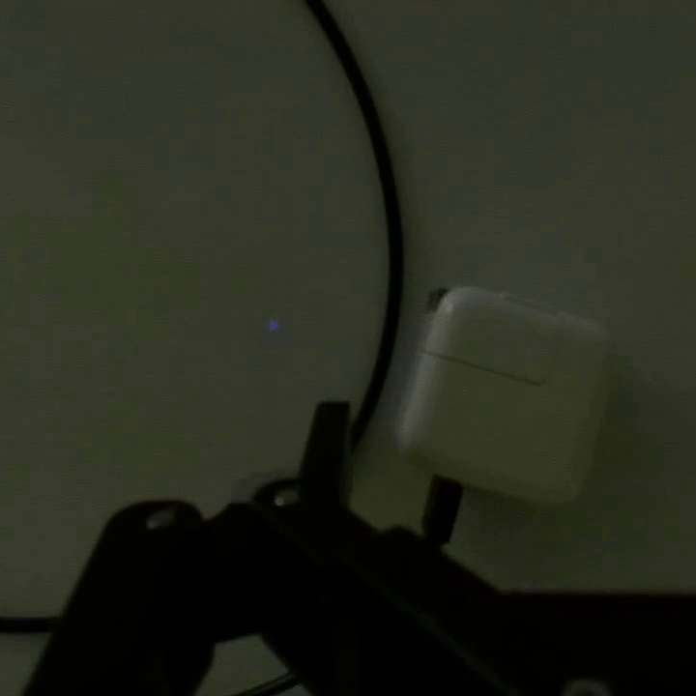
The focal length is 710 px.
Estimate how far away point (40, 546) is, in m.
0.188
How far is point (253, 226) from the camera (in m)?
0.192
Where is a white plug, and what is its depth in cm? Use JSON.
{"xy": [508, 388], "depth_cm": 16.6}
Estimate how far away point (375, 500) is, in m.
0.198
